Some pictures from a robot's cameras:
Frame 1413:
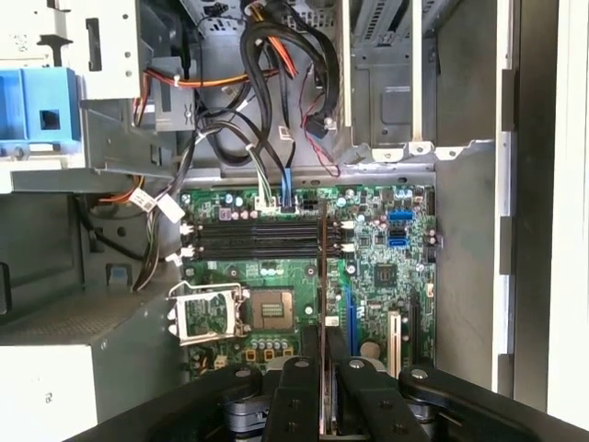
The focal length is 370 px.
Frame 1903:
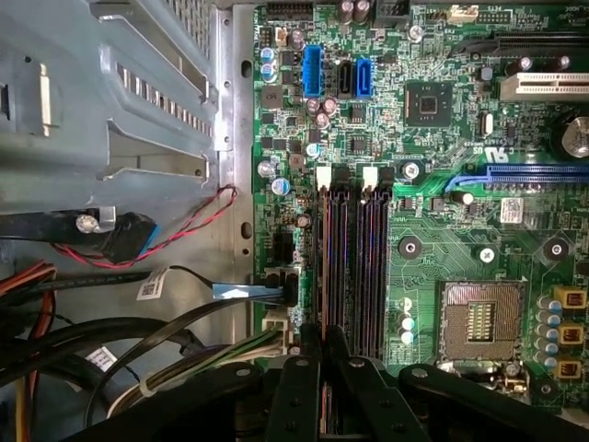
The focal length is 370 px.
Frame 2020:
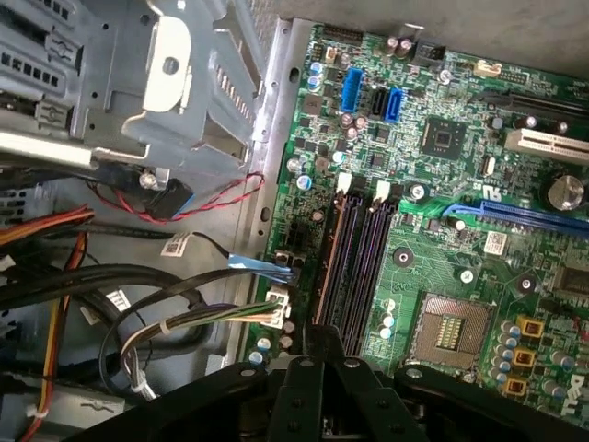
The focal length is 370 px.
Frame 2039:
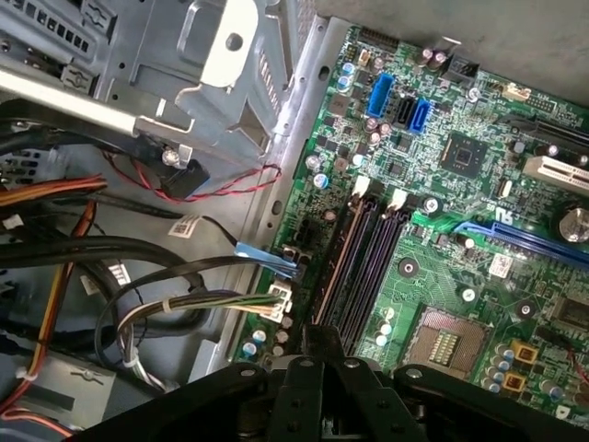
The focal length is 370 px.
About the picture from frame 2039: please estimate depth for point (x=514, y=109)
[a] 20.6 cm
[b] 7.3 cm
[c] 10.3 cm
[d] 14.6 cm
a

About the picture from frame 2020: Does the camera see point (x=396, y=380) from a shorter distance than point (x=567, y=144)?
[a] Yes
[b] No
a

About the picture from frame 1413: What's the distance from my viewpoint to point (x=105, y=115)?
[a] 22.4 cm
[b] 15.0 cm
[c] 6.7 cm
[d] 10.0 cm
a

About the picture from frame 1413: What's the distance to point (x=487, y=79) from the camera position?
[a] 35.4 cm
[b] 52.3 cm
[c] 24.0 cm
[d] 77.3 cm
c

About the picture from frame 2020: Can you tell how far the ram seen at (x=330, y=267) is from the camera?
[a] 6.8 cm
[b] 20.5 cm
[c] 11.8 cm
b

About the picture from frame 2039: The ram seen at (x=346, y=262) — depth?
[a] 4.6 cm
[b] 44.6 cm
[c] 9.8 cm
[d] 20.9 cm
d

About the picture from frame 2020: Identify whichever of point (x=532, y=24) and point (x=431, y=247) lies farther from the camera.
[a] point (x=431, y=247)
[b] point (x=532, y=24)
a

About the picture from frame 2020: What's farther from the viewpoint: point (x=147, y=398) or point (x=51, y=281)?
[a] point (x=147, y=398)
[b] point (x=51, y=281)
a

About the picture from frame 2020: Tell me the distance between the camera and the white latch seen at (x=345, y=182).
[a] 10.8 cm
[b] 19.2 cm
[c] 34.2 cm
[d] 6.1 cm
b

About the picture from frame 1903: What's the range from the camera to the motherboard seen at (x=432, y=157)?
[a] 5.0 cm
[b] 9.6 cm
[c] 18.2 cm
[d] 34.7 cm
c

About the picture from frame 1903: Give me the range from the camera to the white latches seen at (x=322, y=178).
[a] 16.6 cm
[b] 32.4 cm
a

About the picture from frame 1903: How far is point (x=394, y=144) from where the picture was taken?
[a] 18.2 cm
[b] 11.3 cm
a

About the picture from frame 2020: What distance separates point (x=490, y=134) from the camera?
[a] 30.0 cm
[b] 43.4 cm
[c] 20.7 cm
c

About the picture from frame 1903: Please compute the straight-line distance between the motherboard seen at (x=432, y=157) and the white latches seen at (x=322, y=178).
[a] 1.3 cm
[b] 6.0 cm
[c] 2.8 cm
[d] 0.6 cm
b

